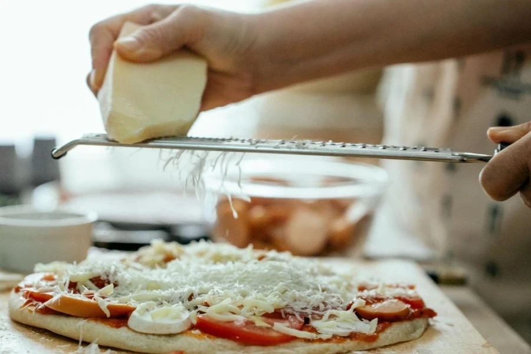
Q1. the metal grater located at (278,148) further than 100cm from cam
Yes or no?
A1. no

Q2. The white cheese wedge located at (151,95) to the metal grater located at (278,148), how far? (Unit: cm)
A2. 10.9cm

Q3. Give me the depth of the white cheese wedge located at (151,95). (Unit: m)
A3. 0.580m

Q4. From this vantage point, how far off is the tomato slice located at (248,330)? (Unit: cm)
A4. 49.1cm

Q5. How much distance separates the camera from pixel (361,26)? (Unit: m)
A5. 0.658m

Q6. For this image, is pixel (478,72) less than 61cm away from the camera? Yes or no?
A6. no

